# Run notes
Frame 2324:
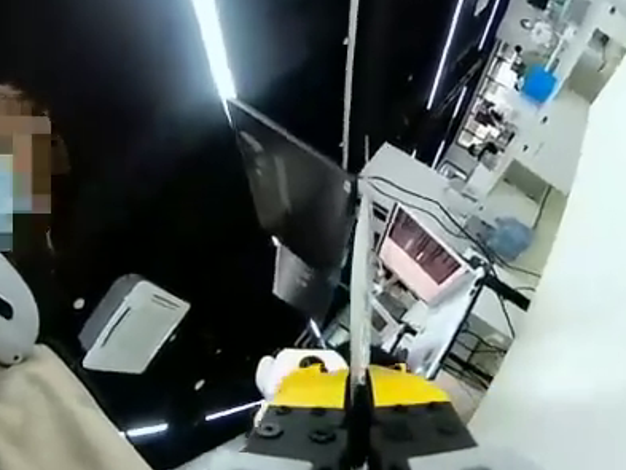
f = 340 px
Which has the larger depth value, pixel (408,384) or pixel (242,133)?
Pixel (242,133).
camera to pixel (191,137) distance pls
229 cm.
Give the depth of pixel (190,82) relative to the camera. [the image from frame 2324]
197 cm.
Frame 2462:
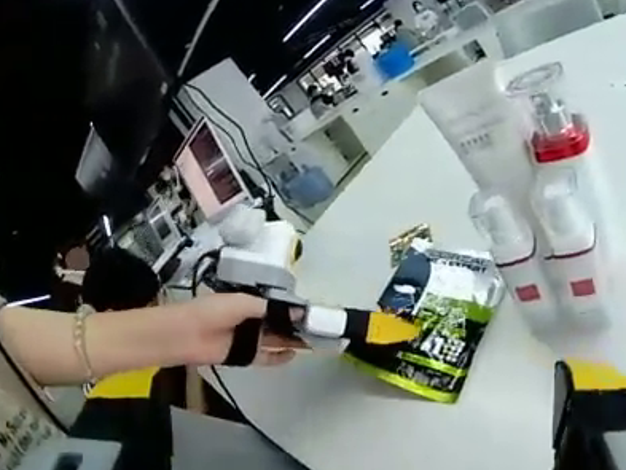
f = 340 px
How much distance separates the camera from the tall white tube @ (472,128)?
19 cm.
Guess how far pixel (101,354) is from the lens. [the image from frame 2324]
230 cm.
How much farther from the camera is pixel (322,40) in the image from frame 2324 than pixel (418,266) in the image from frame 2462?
227 cm.
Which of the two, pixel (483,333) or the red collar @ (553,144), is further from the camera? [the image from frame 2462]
Pixel (483,333).
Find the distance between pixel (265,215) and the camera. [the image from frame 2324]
111 cm.
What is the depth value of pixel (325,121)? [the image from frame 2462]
340 cm.
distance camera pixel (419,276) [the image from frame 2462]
32 cm.
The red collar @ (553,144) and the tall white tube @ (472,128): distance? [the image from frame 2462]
5 cm.
